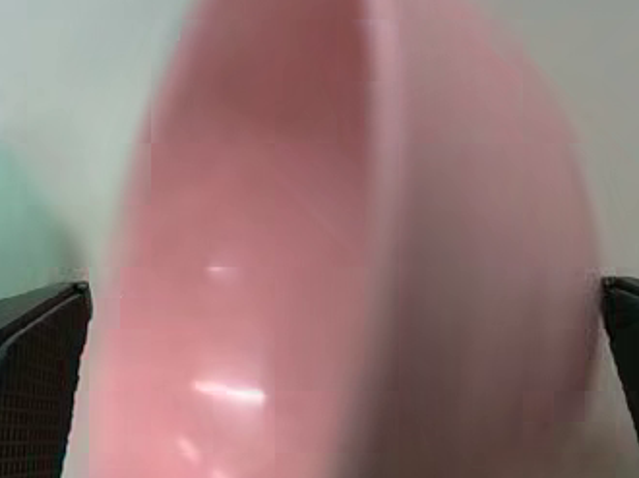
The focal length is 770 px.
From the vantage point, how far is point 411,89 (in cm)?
8.1

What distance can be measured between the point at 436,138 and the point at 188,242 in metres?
0.11

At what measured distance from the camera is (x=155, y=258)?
187 millimetres

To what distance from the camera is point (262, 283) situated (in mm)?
183

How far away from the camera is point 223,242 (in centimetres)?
18.6

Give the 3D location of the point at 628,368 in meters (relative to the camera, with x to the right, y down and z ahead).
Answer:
(0.037, 0.016, 0.094)

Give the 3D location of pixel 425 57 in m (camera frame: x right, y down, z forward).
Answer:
(0.010, -0.017, 0.073)

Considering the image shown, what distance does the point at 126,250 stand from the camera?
18.7 centimetres

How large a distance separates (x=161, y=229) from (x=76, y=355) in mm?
92

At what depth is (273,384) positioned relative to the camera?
17.8 centimetres

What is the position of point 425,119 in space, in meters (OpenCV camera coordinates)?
(0.011, -0.013, 0.084)

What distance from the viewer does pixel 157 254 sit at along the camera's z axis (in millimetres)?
187

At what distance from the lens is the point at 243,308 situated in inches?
7.29

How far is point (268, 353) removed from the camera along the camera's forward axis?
0.593ft
